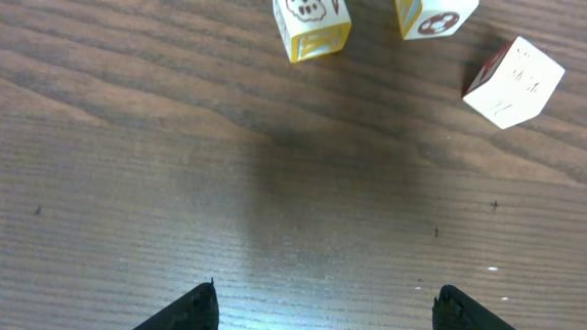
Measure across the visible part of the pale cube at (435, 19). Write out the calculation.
Real size ≈ 3.5 cm
Opposite edges: (399, 19), (465, 19)
Apparent size = 465 − 399 = 66 px
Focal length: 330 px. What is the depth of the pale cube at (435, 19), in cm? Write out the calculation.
Distance from the camera = focal length × real size / apparent size = 330 × 3.5 / 66 = 17.5 cm
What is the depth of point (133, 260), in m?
0.163
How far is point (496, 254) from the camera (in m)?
0.185
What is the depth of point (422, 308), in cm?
17.8
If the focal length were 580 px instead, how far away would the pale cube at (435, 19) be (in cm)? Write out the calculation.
Distance from the camera = focal length × real size / apparent size = 580 × 3.5 / 66 = 30.8 cm
